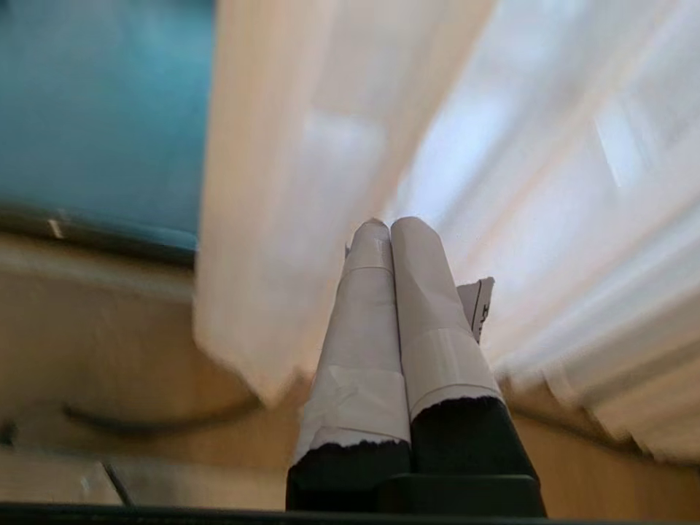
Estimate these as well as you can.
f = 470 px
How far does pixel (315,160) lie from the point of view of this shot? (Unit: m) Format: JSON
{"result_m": 0.669}
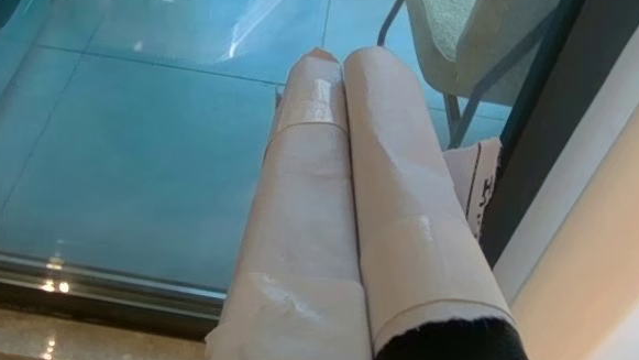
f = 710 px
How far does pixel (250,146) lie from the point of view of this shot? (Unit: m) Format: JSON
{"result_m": 0.988}
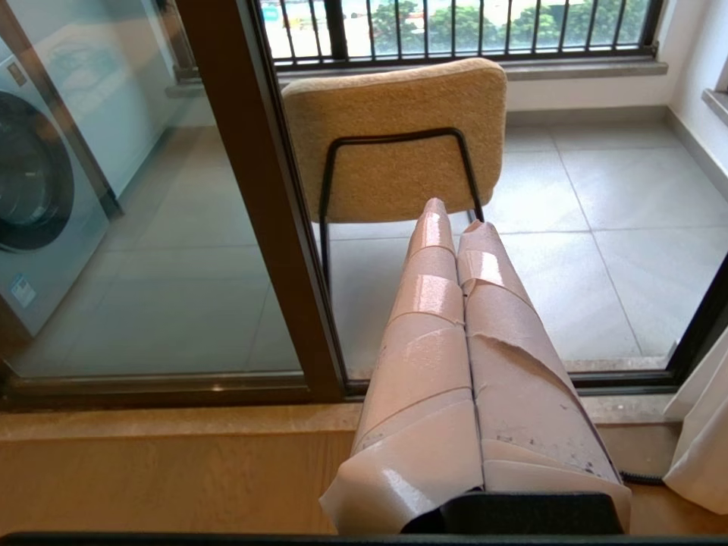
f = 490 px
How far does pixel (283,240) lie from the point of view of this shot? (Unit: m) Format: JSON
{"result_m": 0.991}
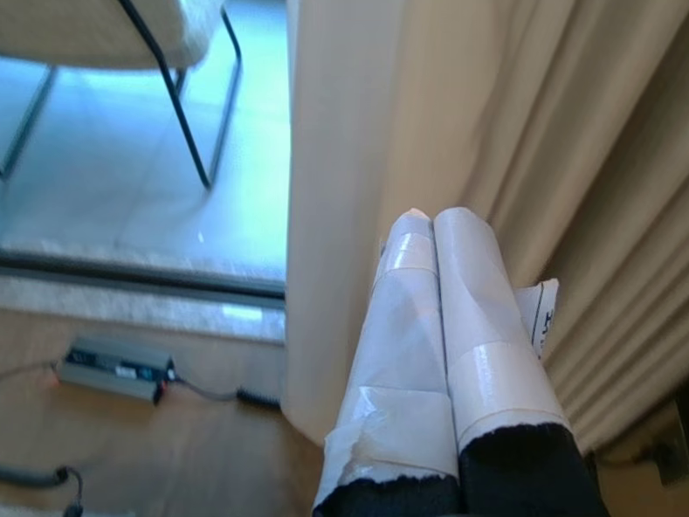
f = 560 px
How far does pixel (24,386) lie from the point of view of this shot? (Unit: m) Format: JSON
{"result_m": 1.246}
